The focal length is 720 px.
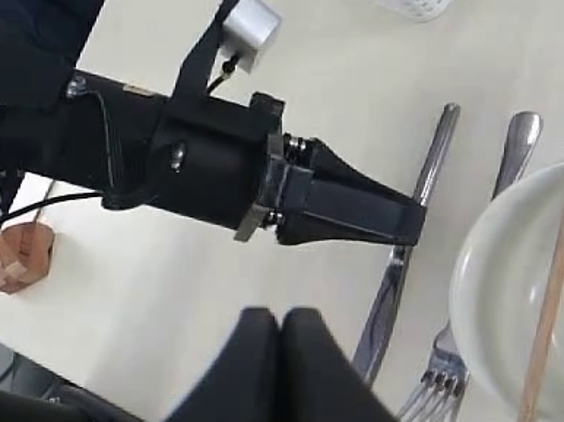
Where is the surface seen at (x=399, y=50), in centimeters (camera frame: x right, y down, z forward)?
(8.7, -11.9, 53.1)

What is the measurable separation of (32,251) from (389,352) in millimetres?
442

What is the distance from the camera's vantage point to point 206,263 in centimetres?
58.6

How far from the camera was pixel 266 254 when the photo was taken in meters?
0.543

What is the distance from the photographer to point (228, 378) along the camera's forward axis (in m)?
0.091

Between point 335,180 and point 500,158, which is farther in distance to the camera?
point 500,158

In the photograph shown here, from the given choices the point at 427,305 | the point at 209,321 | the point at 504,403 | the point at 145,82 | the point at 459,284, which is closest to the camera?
the point at 504,403

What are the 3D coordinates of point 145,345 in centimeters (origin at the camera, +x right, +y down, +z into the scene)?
(-11.3, 11.1, 60.0)

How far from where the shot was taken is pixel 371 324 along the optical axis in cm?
44.9

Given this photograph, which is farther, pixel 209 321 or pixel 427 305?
pixel 209 321

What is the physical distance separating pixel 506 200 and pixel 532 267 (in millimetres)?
41

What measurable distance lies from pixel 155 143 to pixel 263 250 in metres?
0.202

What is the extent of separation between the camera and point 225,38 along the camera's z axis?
0.381 meters

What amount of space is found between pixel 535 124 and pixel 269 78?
10.29 inches

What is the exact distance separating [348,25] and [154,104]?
258 millimetres

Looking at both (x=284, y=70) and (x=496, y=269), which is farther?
(x=284, y=70)

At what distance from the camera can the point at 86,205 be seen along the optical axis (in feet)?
2.488

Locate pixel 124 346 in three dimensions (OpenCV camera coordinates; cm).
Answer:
(-13.4, 11.6, 61.8)

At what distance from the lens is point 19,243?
734 mm

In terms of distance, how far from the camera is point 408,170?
0.481 metres

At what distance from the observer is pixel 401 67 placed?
1.717 ft

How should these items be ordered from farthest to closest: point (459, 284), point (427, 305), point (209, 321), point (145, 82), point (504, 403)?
point (145, 82) → point (209, 321) → point (427, 305) → point (459, 284) → point (504, 403)

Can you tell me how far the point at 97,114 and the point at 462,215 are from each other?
8.80 inches
